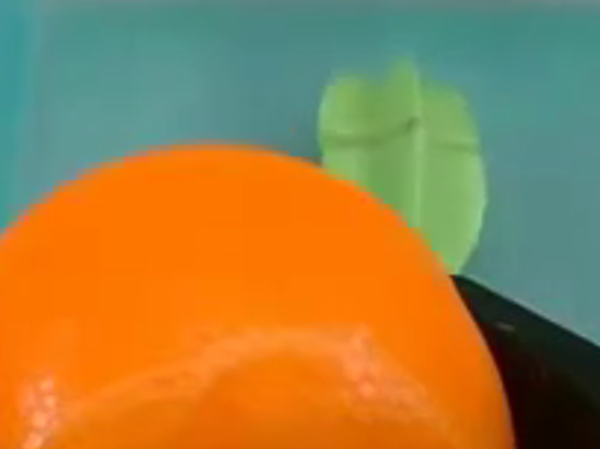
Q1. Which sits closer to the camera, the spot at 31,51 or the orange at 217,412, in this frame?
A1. orange at 217,412

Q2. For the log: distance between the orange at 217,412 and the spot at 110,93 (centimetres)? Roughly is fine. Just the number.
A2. 28

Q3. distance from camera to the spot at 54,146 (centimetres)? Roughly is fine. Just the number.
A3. 32

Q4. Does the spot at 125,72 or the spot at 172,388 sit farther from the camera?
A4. spot at 125,72

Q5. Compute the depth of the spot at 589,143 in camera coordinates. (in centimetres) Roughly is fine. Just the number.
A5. 35

